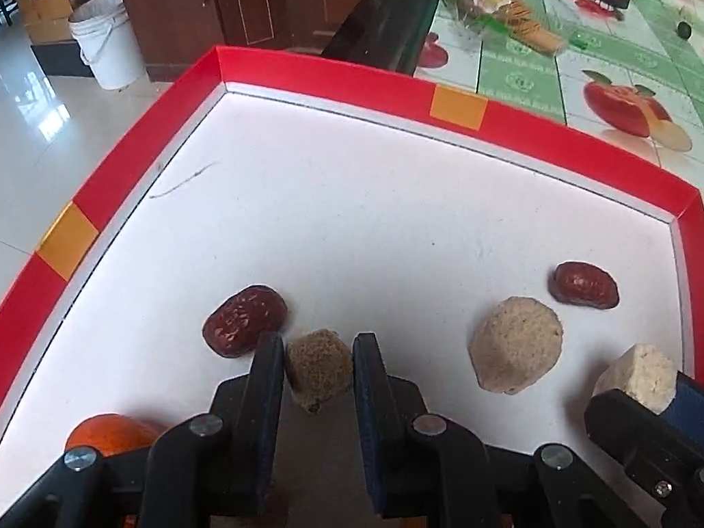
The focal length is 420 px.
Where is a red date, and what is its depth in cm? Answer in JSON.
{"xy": [232, 330], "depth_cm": 12.6}
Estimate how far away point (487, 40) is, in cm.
27.1
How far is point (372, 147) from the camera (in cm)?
18.7
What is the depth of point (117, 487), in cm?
6.2
